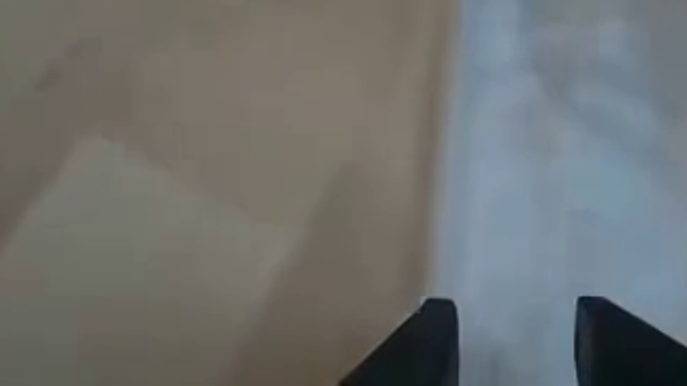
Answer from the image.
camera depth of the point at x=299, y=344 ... 13 centimeters
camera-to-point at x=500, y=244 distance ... 14 centimeters
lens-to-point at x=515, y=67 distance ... 15 centimeters
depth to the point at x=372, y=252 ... 14 centimeters
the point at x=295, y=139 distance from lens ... 14 centimeters
